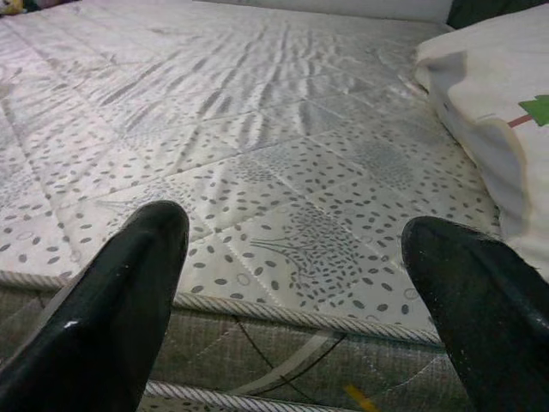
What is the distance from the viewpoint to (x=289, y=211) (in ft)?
1.06

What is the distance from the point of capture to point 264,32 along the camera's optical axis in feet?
3.16

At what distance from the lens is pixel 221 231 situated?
296 millimetres

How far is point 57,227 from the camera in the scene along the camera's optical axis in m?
0.29

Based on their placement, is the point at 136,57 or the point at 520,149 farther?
the point at 136,57

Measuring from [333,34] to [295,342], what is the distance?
97.8 cm

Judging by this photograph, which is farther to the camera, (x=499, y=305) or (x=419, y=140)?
(x=419, y=140)

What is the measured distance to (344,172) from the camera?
0.39 metres

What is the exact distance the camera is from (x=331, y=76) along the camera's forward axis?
2.225ft

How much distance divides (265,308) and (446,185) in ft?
0.89

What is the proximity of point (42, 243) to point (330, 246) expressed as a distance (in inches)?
9.01

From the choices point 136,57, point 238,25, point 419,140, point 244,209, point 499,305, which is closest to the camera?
point 499,305

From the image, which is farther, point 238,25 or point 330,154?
point 238,25

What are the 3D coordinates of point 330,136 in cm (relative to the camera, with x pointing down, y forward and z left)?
(-9.0, 46.3, -7.1)

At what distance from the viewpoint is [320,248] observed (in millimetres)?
288

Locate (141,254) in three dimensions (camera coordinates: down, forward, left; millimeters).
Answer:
(10, 71, 28)

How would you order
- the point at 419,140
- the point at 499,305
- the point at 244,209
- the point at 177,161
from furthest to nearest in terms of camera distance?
the point at 419,140 > the point at 177,161 > the point at 244,209 > the point at 499,305

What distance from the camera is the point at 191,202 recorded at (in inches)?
12.78

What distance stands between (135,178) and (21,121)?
21.3 cm

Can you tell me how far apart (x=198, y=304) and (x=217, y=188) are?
137 millimetres

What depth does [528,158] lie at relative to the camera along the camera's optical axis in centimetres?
27.9

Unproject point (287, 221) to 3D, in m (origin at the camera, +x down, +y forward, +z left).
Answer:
(0.015, 0.312, -0.009)
